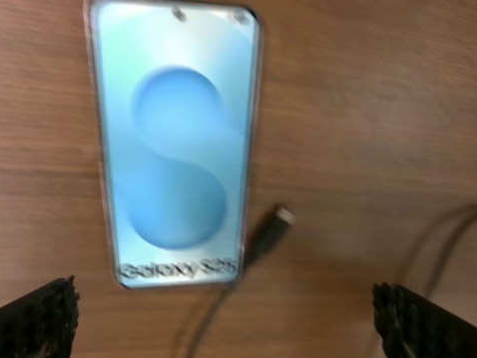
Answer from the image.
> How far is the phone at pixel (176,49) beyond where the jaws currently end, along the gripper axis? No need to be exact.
79 millimetres.
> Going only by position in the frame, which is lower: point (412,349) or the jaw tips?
Point (412,349).
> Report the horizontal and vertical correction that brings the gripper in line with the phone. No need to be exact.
23 millimetres to the left, 62 millimetres up.
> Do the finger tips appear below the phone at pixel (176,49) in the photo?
Yes.
